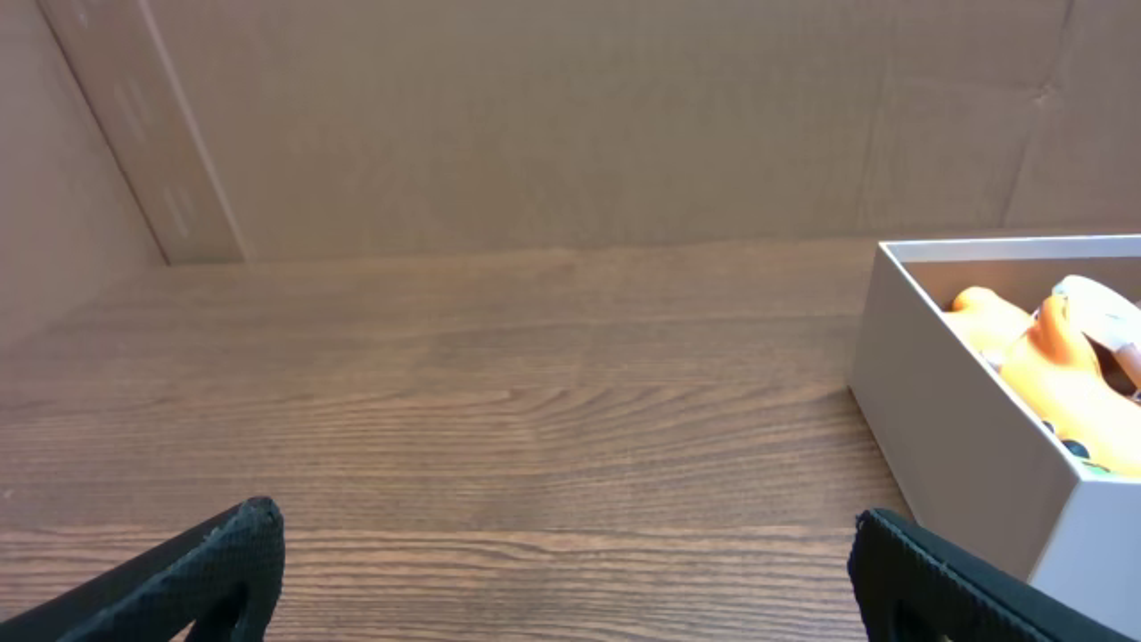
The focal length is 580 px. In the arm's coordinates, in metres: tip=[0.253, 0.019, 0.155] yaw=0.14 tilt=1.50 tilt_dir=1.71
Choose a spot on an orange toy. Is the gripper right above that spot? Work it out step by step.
Orange toy: at (1043, 359)
Going straight down, the gripper lands: below the image
Offset right in the image ≈ 0.226 m
Offset up in the image ≈ 0.168 m
Image right, in the arm's axes = (cos(yaw), sin(yaw)) = (cos(0.14), sin(0.14)) = (0.990, 0.140)
Image up, in the arm's axes = (-sin(yaw), cos(yaw)) = (-0.140, 0.990)
Move = offset right * image right + offset up * image up = 0.226 * (0.990, 0.140) + 0.168 * (-0.140, 0.990) = (0.200, 0.198) m
Target = tip + move = (0.253, 0.019) + (0.200, 0.198) = (0.453, 0.217) m
Length of the move = sqrt(0.200^2 + 0.198^2) = 0.281 m
Lined up (within 0.02 m)? 0.281 >= 0.02, so no
